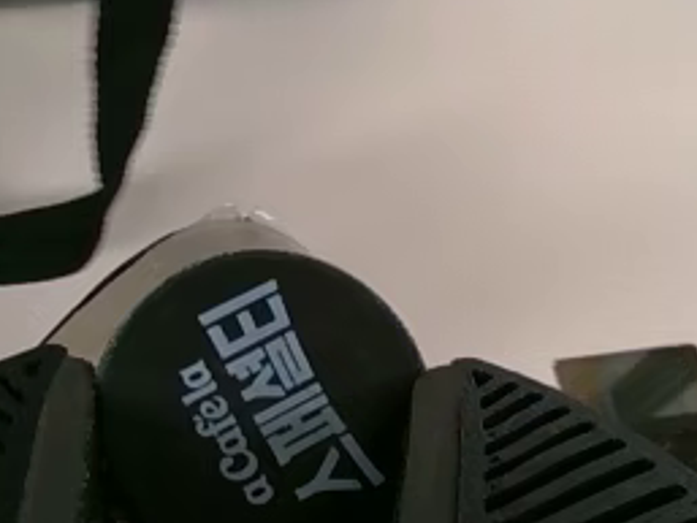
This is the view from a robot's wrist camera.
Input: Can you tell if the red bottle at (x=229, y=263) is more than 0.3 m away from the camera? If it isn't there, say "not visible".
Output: not visible
